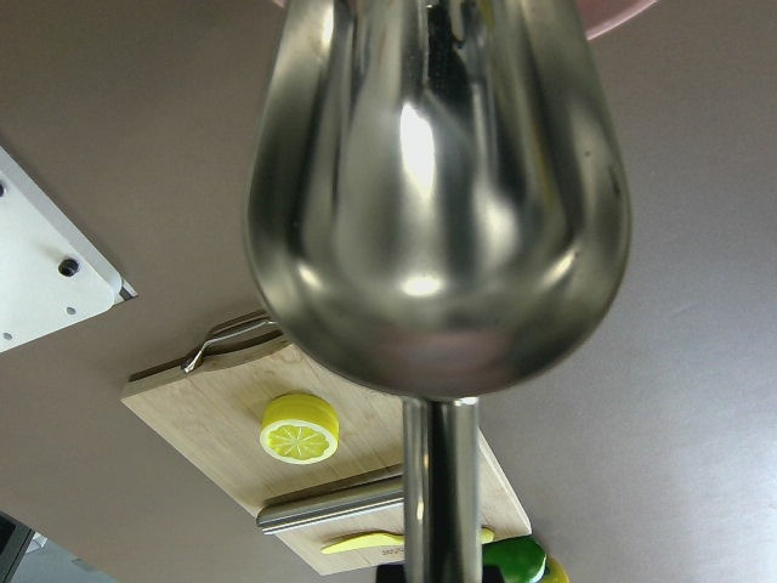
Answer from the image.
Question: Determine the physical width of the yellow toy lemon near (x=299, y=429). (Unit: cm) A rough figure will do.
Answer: Around 6cm.

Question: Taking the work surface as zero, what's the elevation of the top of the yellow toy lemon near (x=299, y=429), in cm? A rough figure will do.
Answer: Around 4cm.

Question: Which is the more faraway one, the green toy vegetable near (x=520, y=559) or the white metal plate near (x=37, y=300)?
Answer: The green toy vegetable.

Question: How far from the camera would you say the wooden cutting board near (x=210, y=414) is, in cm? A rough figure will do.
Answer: Around 44cm.

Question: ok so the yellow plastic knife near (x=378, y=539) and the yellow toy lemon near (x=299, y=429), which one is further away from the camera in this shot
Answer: The yellow plastic knife.

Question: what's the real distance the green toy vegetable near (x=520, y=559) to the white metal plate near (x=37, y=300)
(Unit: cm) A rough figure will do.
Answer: Around 48cm.

